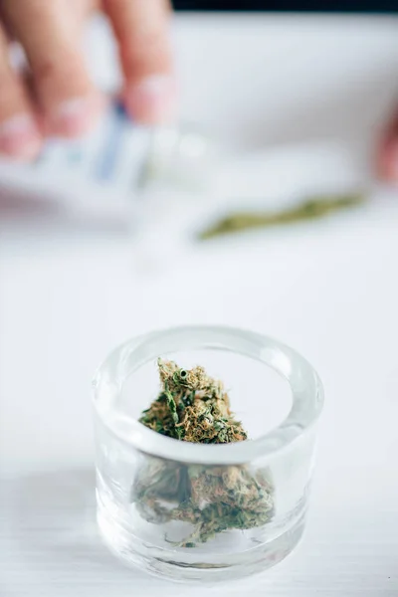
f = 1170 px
> How far is the surface at <135, 281> from where the picture was taken in millimetres? Use a full sentence.
The z-distance from the camera to the surface at <135, 281> is 424 millimeters.
> Along the viewing direction, how far away is the clear glass container in millimetres? Use a full sentence.
The clear glass container is at a depth of 273 millimeters.
> Given the cannabis bud near <199, 483> and the surface at <58, 340>, return the one farther from the camera. Use a full sentence.
Between the cannabis bud near <199, 483> and the surface at <58, 340>, the more distant from the lens is the surface at <58, 340>.
> Depth estimate for the thick glass rim, please. Use millimetres. Use a full sentence.
The thick glass rim has a depth from the camera of 309 millimeters.
